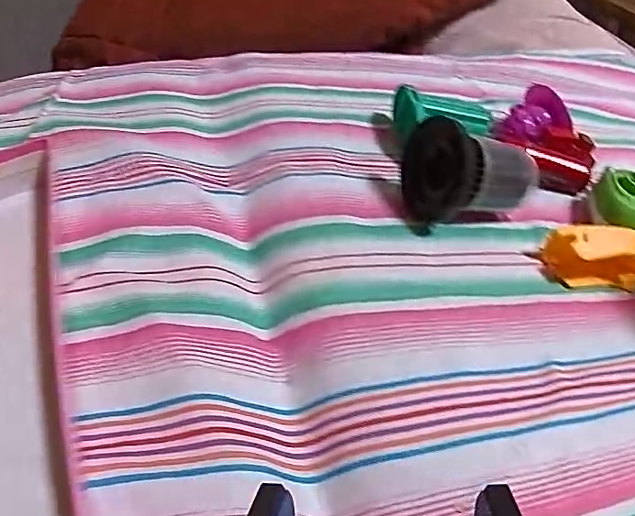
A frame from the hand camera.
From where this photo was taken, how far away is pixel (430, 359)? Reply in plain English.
The estimated depth of pixel (430, 359) from the camera is 0.228 m.
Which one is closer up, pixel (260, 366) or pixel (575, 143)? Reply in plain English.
Weighing pixel (260, 366) against pixel (575, 143) for camera distance, the nearer is pixel (260, 366).
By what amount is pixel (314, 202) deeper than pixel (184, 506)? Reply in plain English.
Pixel (314, 202) is farther from the camera than pixel (184, 506) by 0.138 m.
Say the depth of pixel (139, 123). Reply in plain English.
The estimated depth of pixel (139, 123) from the camera is 0.373 m.
